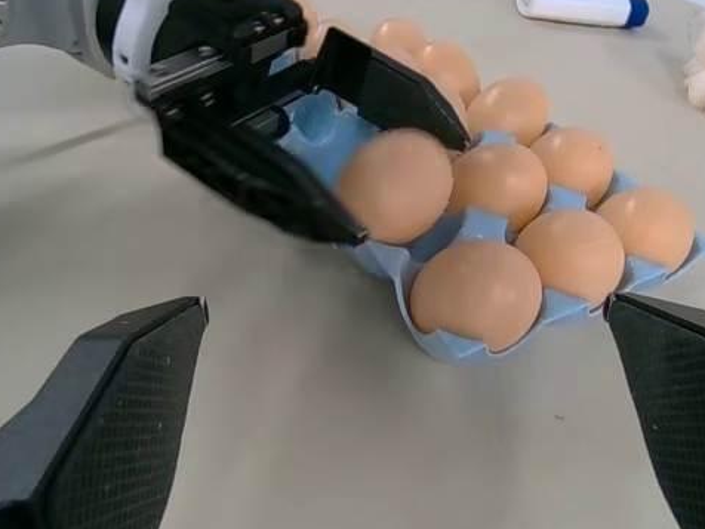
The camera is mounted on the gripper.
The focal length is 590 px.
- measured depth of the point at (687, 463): 8 centimeters.
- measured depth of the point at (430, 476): 19 centimeters.
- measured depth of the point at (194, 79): 20 centimeters.
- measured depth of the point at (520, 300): 20 centimeters.
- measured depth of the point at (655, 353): 8 centimeters.
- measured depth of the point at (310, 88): 25 centimeters.
